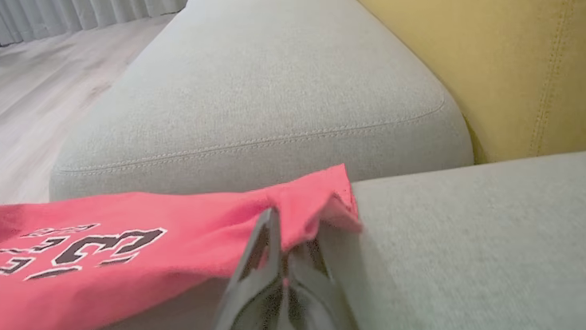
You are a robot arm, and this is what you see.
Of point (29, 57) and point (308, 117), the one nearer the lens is point (308, 117).
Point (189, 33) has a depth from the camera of eighty-six centimetres.
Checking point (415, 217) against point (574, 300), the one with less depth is point (574, 300).
